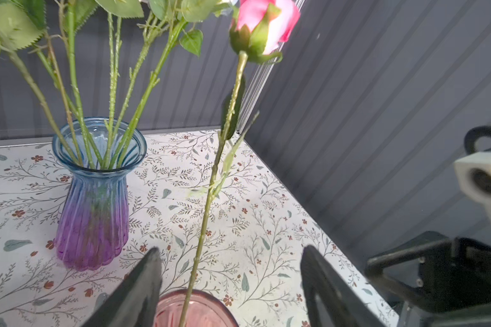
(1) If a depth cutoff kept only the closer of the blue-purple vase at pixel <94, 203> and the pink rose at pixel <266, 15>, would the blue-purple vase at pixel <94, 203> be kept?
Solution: no
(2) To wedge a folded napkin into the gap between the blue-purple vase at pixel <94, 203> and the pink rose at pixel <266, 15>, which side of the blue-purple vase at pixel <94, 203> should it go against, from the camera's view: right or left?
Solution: right
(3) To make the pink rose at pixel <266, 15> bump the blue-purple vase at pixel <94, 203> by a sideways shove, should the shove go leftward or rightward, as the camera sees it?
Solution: leftward
